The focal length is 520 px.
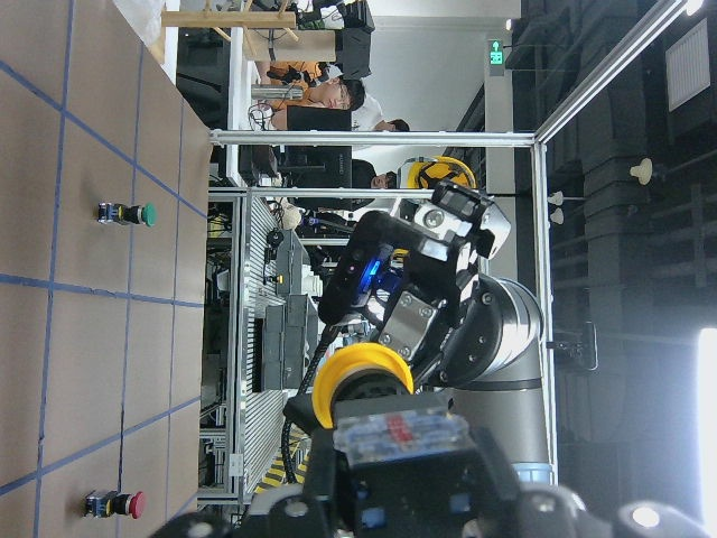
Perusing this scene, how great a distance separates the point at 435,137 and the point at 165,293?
82.5 cm

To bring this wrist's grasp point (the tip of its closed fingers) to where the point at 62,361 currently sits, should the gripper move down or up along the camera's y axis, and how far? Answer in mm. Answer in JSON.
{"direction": "down", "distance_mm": 67}

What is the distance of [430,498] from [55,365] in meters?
0.72

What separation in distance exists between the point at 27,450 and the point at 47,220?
0.948ft

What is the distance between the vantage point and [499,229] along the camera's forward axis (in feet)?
0.91

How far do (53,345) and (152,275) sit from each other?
358 millimetres

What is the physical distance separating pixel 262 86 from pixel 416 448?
2558 millimetres

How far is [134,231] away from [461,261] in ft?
2.72

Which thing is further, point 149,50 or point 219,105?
point 219,105

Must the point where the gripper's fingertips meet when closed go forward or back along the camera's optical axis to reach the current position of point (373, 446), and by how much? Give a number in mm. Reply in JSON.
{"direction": "back", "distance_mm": 30}

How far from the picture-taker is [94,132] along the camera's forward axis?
799 millimetres

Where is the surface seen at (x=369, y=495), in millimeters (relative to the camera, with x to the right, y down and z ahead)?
(2, 50, 115)

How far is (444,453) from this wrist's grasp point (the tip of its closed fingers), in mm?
38

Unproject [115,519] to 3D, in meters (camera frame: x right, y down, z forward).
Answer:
(-0.418, 0.423, 0.881)

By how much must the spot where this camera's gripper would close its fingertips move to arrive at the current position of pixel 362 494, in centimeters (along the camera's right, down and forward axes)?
(-1.2, -0.8, -4.5)

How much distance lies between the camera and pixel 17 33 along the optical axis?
2.002ft

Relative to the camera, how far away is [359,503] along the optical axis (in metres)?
0.11

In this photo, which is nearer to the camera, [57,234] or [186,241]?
[57,234]

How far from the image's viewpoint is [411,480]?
119 mm

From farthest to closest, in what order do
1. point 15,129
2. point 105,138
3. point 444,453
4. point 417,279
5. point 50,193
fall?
point 105,138 > point 50,193 > point 15,129 > point 417,279 > point 444,453

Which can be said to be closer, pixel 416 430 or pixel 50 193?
pixel 416 430

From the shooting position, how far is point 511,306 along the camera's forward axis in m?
0.35

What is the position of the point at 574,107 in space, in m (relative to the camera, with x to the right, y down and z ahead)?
(0.508, -0.392, 1.242)

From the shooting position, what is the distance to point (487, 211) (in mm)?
265

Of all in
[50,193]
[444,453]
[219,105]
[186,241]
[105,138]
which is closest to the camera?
[444,453]

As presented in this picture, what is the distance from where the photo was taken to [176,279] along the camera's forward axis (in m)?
1.18

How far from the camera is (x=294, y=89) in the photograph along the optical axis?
2552mm
